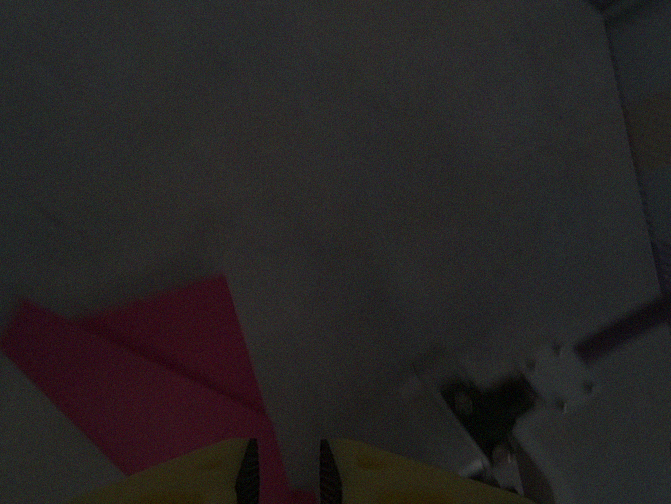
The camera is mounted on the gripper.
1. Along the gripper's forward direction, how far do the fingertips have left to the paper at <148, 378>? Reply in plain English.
2.7 inches or so.
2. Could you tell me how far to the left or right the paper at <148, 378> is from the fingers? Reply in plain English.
Roughly 2.0 inches left for the paper at <148, 378>.
